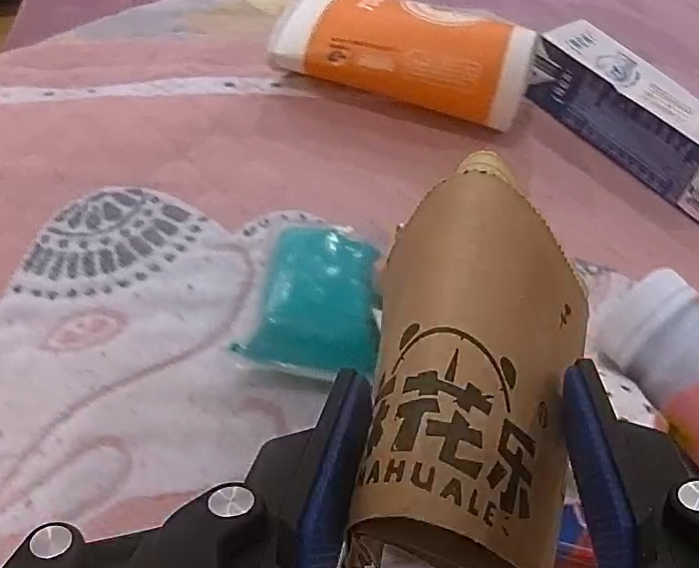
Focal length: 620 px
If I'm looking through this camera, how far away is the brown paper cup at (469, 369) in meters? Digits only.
0.097
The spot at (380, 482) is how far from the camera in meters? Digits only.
0.091
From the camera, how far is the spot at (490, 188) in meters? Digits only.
0.121
